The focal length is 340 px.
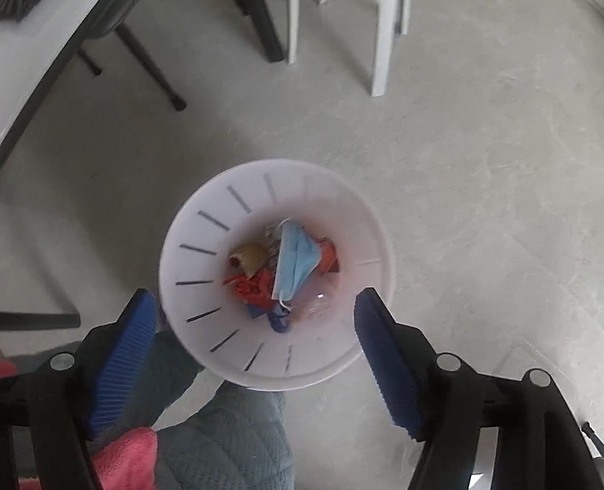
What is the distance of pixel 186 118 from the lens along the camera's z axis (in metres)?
0.938

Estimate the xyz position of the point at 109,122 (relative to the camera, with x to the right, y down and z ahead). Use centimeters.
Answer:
(-63.3, -39.9, 95.2)

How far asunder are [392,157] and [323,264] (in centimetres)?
48.0

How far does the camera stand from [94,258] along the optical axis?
91.7 cm

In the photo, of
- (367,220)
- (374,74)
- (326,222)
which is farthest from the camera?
(374,74)

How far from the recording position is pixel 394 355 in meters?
0.087

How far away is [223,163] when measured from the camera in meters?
0.921

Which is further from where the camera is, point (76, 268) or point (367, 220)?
point (76, 268)

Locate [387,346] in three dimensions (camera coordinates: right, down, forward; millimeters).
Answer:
(24, 28, 91)

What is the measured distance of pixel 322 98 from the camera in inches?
36.38

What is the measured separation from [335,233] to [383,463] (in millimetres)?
743

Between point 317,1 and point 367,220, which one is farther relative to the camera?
point 317,1

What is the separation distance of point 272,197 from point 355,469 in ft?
2.732

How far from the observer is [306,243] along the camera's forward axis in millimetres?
517

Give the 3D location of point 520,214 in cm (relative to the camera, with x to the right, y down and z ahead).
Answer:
(65.5, -7.0, 86.8)

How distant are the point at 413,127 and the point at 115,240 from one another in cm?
93.9

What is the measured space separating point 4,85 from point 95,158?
935 mm

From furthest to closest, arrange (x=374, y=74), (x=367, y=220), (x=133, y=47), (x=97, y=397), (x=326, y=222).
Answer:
(x=374, y=74) → (x=133, y=47) → (x=326, y=222) → (x=367, y=220) → (x=97, y=397)

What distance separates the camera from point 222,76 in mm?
946

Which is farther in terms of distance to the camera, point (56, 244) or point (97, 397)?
point (56, 244)

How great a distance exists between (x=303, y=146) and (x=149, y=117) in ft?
1.639

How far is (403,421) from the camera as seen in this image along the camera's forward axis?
2.94 inches

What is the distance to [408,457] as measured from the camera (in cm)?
82.1
